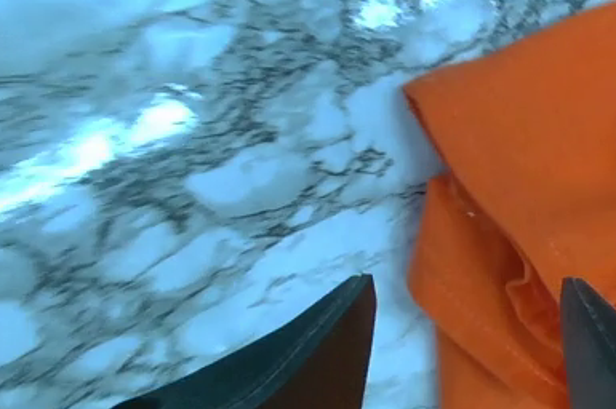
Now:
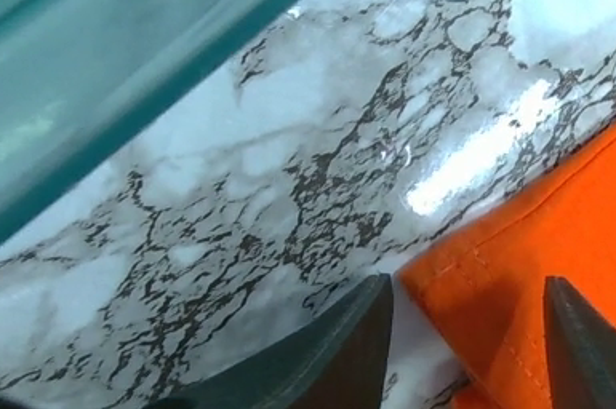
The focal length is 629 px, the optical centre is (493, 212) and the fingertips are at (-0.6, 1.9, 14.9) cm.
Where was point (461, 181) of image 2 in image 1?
[452, 34]
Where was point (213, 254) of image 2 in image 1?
[285, 41]
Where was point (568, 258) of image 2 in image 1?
[525, 104]
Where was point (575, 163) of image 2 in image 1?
[535, 38]
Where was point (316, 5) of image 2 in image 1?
out of view
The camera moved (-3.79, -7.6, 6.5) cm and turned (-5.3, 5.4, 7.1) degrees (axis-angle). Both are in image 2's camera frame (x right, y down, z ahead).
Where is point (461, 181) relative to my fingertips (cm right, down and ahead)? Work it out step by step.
Match in image 1: (452, 34)
Lens distortion: small
Corrected for the turn = (452, 34) rotated by (5.3, -5.4, -7.1) degrees = (363, -23)
Disparity in y = -23 - 181 = -204 px
Pixels from centre = -23 - 212 = -235 px
Depth = (focal length × move down - pixels from centre × move ahead) / disparity = (629 × (-7.6) - (-235) × 6.5) / (-204) = (-4780.4 - (-1527.5)) / (-204) = -3252.9 / (-204) = 15.9 cm
Right of the camera = (x - centre x) × depth / focal length = (461 - 493) × 15.9 / 629 = -0.8 cm
Down from the camera = (y - centre y) × depth / focal length = (181 - 212) × 15.9 / 629 = -0.8 cm
From the fingertips = (right, down, depth) - fingertips = (-0.8, -0.8, 15.9) - (-0.6, 1.9, 14.9) = (-0.2, -2.7, 1.0) cm
Is that point where the fingertips would close? no
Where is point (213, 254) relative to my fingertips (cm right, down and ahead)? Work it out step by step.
Match in image 1: (285, 41)
Lens distortion: small
Corrected for the turn = (285, 41) rotated by (5.3, -5.4, -7.1) degrees = (185, 2)
Disparity in y = 2 - 254 = -252 px
Pixels from centre = 2 - 212 = -210 px
Depth = (focal length × move down - pixels from centre × move ahead) / disparity = (629 × (-7.6) - (-210) × 6.5) / (-252) = (-4780.4 - (-1365)) / (-252) = -3415.4 / (-252) = 13.6 cm
Right of the camera = (x - centre x) × depth / focal length = (213 - 493) × 13.6 / 629 = -6.1 cm
Down from the camera = (y - centre y) × depth / focal length = (254 - 212) × 13.6 / 629 = 0.9 cm
From the fingertips = (right, down, depth) - fingertips = (-6.1, 0.9, 13.6) - (-0.6, 1.9, 14.9) = (-5.5, -1.0, -1.3) cm
Is that point where the fingertips would close? no
